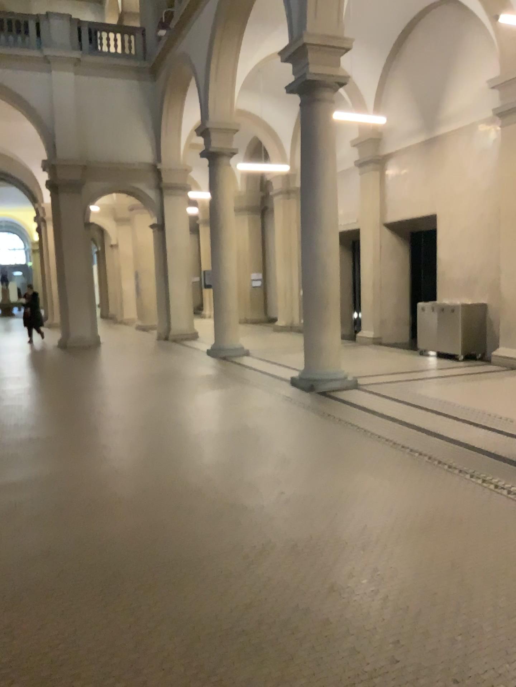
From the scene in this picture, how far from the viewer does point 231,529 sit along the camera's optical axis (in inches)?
144

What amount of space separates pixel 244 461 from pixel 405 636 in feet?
8.43

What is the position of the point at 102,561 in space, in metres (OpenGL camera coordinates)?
(-0.88, -1.29, -3.30)

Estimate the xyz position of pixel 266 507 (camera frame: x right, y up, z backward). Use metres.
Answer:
(0.06, -1.19, -4.00)

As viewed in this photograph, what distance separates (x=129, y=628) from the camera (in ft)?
8.71

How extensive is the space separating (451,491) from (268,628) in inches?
82.4

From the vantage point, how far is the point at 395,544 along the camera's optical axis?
3395 millimetres

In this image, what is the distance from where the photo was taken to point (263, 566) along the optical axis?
10.4 feet

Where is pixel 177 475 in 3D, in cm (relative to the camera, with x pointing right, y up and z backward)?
(-65, -113, -470)

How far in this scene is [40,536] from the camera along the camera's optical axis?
11.9ft

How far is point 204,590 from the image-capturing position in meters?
2.95

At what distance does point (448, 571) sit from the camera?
121 inches

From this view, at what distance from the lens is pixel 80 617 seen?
276 cm

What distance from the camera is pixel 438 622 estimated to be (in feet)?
8.63
